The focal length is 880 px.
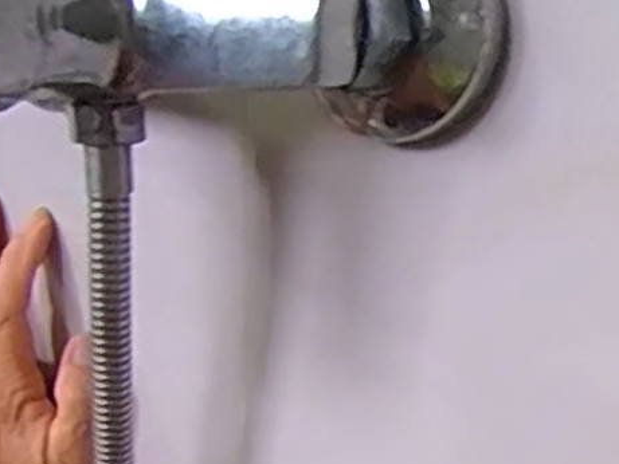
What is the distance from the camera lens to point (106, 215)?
0.28m

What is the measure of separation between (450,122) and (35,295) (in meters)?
0.21

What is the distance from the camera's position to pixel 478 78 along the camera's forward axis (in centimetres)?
25.4

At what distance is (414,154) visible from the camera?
27.1 cm

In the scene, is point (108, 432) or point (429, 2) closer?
point (429, 2)

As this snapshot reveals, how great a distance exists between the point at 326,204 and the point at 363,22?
72 mm

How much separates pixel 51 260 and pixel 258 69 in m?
0.19

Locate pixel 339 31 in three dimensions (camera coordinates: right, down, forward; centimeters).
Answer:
(0.8, -5.1, 23.1)

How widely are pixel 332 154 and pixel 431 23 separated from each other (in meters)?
0.05

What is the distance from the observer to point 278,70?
235 mm

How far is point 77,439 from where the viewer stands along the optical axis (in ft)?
1.19

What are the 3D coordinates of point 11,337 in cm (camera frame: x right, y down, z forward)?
(-12.5, 4.4, 37.1)

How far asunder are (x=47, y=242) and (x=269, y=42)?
0.19 metres

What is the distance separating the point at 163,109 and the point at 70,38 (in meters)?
0.06

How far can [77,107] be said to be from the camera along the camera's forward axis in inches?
10.92

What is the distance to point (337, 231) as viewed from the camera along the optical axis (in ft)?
0.95

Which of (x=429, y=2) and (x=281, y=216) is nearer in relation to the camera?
(x=429, y=2)

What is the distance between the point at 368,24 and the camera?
0.760 ft

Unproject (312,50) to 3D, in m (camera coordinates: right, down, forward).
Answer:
(0.001, -0.046, 0.228)

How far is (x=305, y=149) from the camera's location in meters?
0.29
